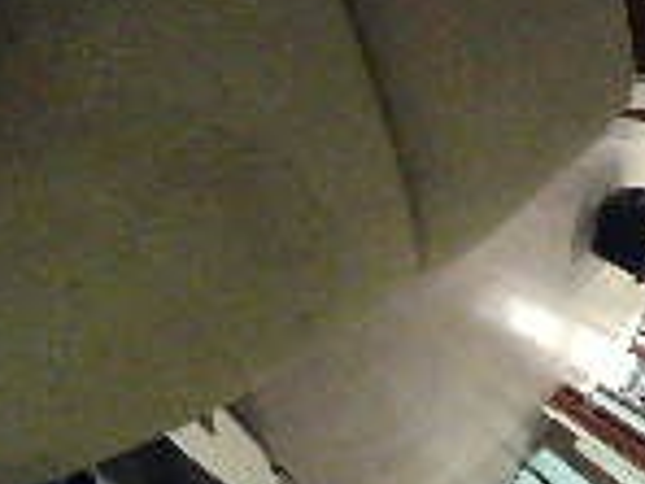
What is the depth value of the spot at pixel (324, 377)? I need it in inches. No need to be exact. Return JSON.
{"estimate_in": 36}
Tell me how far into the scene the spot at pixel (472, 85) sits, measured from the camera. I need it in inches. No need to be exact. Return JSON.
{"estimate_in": 9}
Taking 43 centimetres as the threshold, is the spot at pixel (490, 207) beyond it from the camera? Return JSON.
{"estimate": false}
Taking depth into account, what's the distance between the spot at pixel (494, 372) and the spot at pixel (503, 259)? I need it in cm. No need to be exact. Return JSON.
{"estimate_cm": 63}
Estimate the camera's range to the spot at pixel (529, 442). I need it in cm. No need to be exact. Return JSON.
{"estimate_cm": 223}
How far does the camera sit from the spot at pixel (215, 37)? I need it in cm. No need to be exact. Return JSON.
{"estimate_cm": 14}
